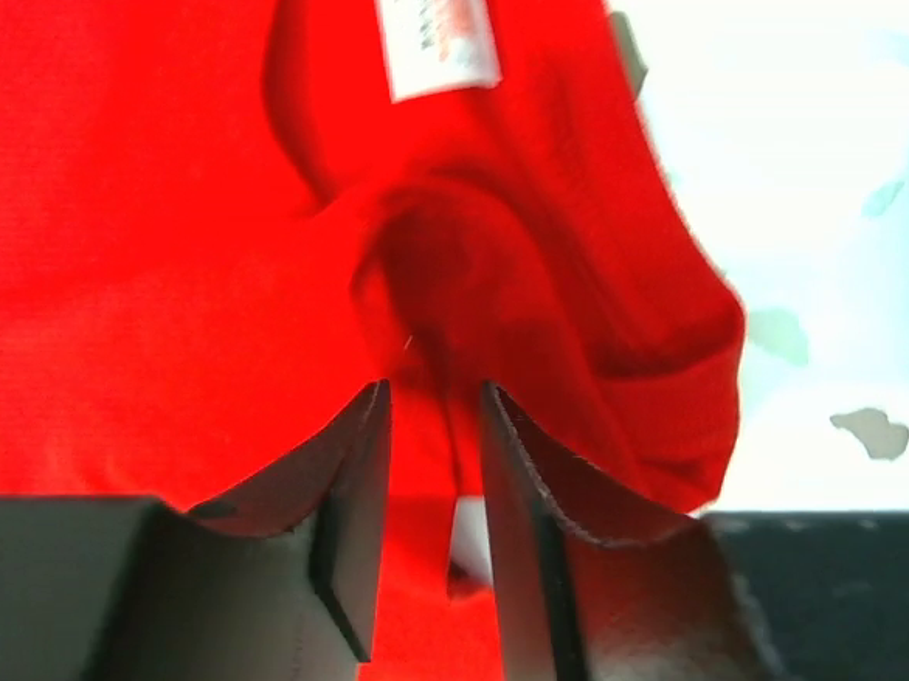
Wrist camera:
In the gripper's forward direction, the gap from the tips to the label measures 4.2 cm.
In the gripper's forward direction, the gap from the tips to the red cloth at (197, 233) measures 3.9 cm.
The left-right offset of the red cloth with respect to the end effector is 6.2 cm to the left.
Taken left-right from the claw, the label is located 0.1 cm to the right.
